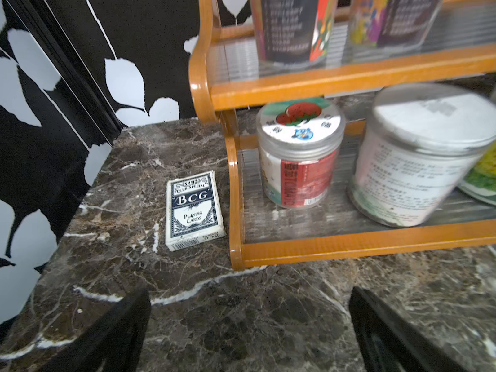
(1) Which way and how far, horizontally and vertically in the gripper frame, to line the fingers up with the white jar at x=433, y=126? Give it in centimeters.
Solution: 13.2 cm right and 5.3 cm up.
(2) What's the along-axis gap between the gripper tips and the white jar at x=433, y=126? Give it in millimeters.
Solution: 88 mm.
